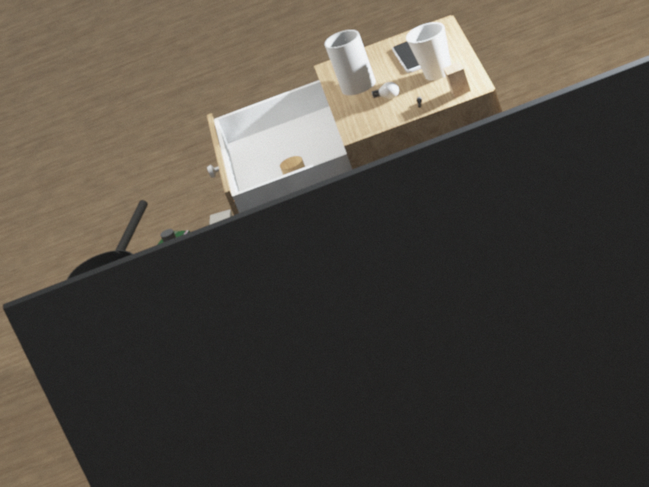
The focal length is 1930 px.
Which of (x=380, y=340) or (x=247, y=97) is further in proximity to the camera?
(x=247, y=97)

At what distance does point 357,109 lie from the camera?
13.066 feet

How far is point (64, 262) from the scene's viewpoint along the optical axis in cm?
617.5

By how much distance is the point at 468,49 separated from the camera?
4048 mm

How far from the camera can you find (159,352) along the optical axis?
375.9 cm

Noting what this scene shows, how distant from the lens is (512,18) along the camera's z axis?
6.628 meters

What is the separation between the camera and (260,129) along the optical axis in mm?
4253

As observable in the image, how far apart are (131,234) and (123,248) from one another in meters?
0.046

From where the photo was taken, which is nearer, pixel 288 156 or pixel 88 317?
pixel 88 317

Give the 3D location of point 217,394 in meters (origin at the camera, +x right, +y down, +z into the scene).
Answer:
(-0.212, 0.299, 3.826)

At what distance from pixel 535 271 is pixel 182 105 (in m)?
3.266

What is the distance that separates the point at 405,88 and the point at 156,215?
7.787 feet

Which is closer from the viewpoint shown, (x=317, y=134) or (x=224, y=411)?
(x=224, y=411)

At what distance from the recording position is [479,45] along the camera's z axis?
6535mm

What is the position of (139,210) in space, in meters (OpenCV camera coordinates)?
(-0.434, -0.077, 4.534)

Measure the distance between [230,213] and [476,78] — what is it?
84.7cm

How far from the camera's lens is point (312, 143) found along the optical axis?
4.126 meters
